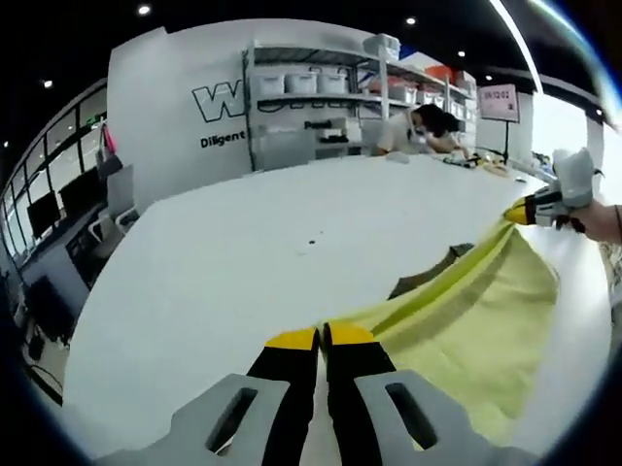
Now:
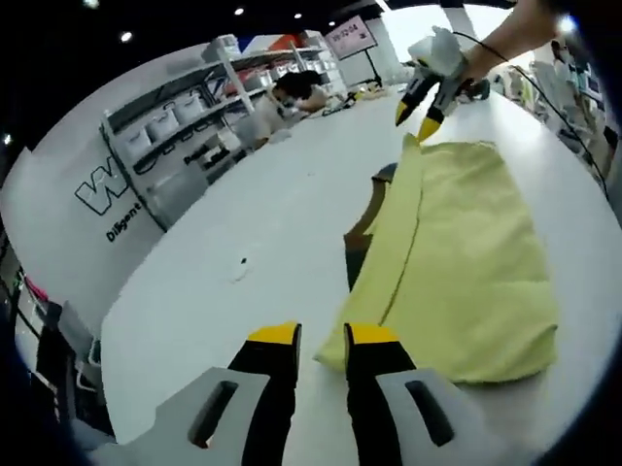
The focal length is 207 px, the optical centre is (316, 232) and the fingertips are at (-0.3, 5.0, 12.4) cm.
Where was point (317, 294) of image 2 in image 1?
[350, 307]
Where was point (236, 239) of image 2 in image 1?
[317, 220]
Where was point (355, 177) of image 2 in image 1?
[438, 236]
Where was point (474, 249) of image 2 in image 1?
[485, 356]
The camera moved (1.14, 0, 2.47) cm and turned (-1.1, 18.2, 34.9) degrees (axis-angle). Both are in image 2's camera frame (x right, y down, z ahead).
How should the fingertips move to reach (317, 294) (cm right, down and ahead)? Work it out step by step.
In image 1: (350, 307)
Lens distortion: small
Corrected for the turn = (350, 307) rotated by (1.1, -18.2, -34.9) degrees = (322, 288)
Parallax in y = 288 - 294 = -6 px, too small to triangulate
Depth by eye: about 19.2 cm
Right of the camera = (x - centre x) * depth / focal length = (317 - 316) * 19.2 / 207 = 0.1 cm
Down from the camera = (y - centre y) * depth / focal length = (294 - 232) * 19.2 / 207 = 5.8 cm
Offset = (right, down, depth) - fingertips = (0.1, 5.8, 19.2) - (-0.3, 5.0, 12.4) = (0.4, 0.8, 6.8) cm
Between the fingers? no
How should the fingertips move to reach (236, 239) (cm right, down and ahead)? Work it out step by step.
In image 1: (317, 220)
Lens distortion: small
Corrected for the turn = (317, 220) rotated by (1.1, -18.2, -34.9) degrees = (244, 237)
Parallax in x = 244 - 236 = 8 px, too small to triangulate
Depth by eye: about 34.3 cm
Right of the camera: about -13.9 cm
Down from the camera: about 1.2 cm
Offset = (right, down, depth) - fingertips = (-13.9, 1.2, 34.3) - (-0.3, 5.0, 12.4) = (-13.6, -3.8, 21.9) cm
Between the fingers? no
